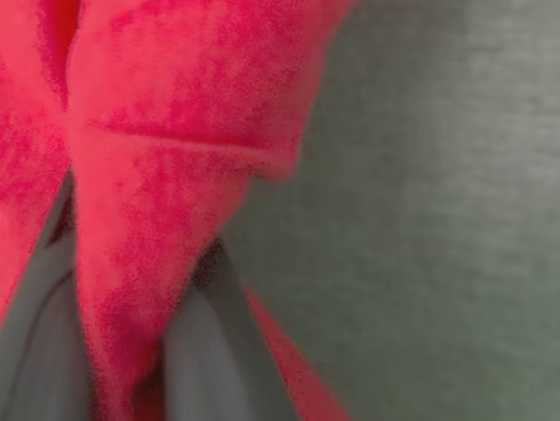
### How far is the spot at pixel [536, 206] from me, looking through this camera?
10.6 cm

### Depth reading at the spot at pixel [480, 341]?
11.5 cm

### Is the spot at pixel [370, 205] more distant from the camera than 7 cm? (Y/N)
Y

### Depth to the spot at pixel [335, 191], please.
12.1 cm

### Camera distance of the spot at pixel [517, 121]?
10.4 cm

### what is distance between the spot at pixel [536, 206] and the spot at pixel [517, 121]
1.3 cm

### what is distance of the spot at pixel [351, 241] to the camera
12.2 cm

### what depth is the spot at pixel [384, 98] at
11.2 cm

